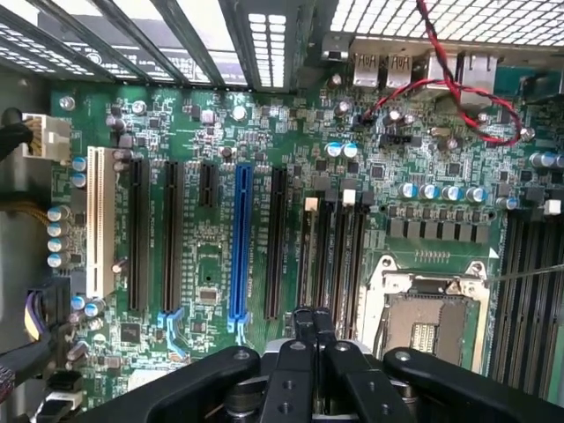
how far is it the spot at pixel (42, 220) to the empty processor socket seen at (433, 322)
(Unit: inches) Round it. 10
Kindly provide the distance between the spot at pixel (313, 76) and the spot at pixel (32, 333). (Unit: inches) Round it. 8
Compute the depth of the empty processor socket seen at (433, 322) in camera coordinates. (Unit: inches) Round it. 8
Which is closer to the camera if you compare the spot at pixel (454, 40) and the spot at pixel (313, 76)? spot at pixel (454, 40)
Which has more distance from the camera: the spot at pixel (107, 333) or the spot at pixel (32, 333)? spot at pixel (107, 333)
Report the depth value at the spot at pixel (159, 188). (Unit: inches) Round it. 8
